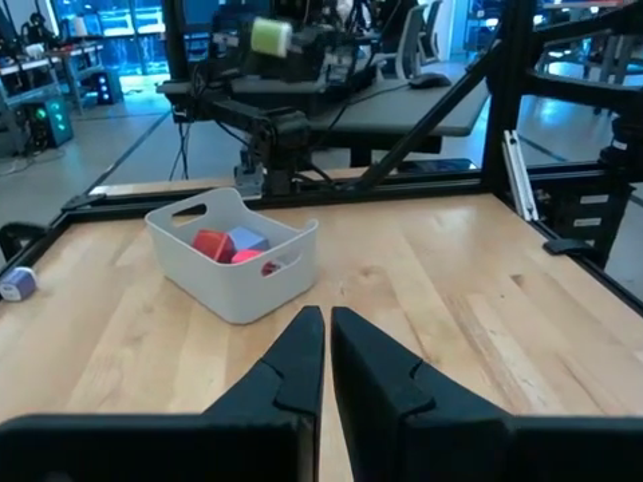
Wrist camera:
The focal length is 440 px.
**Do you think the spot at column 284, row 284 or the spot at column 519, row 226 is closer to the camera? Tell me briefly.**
Going with the spot at column 284, row 284.

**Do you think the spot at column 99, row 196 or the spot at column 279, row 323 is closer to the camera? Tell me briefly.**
Going with the spot at column 279, row 323.

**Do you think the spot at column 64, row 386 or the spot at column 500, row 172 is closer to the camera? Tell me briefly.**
Going with the spot at column 64, row 386.

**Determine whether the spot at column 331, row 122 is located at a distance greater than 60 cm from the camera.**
Yes.

